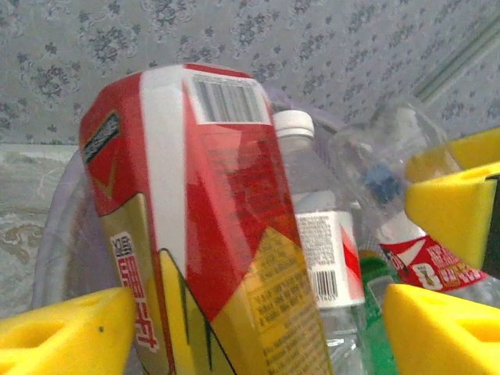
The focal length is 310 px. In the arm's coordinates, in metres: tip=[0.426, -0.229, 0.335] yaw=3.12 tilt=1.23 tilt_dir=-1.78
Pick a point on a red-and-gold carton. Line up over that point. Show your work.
Red-and-gold carton: pixel (203, 219)
Going straight down, the gripper lands at: (258, 303)
Error right in the image ≈ -0.024 m
Error up in the image ≈ 0.014 m
Image right, in the arm's axes = (cos(yaw), sin(yaw)) = (cos(3.12), sin(3.12)) = (-1.000, 0.022)
Image up, in the arm's axes = (-sin(yaw), cos(yaw)) = (-0.022, -1.000)
Move = error right × image right + error up × image up = -0.024 × (-1.000, 0.022) + 0.014 × (-0.022, -1.000) = (0.024, -0.015) m
Target = tip + move = (0.426, -0.229) + (0.024, -0.015) = (0.450, -0.244) m
Distance to move = √(0.024² + (-0.015)²) = 0.028 m
Lined up already (within 0.02 m)? 0.028 ≥ 0.02, so no
